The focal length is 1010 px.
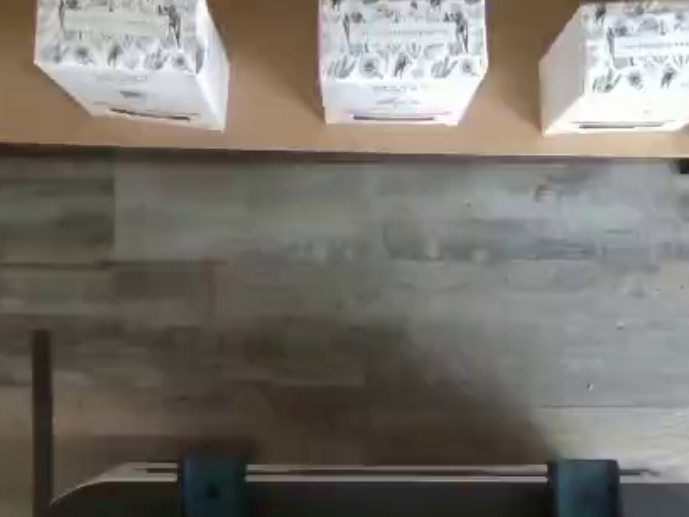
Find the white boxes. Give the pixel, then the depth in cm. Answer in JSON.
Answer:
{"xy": [402, 53], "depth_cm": 74.1}

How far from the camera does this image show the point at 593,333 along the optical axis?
3.204ft

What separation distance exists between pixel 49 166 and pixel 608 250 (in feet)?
1.789

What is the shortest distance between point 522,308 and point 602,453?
0.158m

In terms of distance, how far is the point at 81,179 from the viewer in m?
0.995

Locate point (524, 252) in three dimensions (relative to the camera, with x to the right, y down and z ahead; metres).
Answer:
(0.172, -0.005, 0.982)

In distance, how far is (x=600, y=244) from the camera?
3.219 ft

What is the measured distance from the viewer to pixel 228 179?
99.2cm

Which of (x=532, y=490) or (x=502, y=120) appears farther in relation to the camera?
(x=502, y=120)

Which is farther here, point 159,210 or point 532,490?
point 159,210

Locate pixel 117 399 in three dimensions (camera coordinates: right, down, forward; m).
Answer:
(-0.222, 0.137, 0.981)

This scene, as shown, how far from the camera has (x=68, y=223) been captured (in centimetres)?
99.2

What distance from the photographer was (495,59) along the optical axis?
904mm

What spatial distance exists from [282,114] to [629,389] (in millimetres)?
417

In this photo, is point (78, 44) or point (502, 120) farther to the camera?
point (502, 120)

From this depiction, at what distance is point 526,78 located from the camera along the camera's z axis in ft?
2.965

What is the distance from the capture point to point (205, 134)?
3.017 ft
